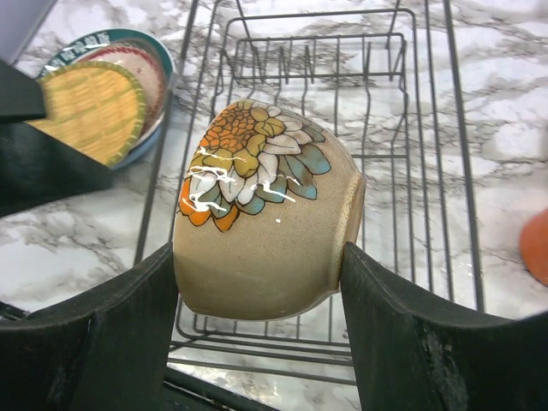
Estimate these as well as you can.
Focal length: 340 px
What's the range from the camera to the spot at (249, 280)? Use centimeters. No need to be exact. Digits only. 13
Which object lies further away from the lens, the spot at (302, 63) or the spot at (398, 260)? spot at (302, 63)
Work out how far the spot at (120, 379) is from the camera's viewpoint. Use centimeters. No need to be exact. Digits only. 9
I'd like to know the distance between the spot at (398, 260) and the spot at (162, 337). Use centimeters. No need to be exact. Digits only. 28
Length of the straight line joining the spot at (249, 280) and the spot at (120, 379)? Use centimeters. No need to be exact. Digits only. 5
